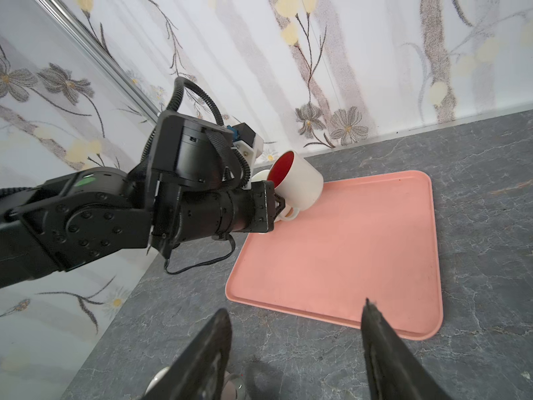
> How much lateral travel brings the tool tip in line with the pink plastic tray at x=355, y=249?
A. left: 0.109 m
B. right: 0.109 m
B
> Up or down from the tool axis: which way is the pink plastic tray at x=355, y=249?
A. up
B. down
B
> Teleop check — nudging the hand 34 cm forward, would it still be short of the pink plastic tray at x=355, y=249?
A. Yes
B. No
B
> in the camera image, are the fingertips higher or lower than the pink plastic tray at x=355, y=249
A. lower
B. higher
A
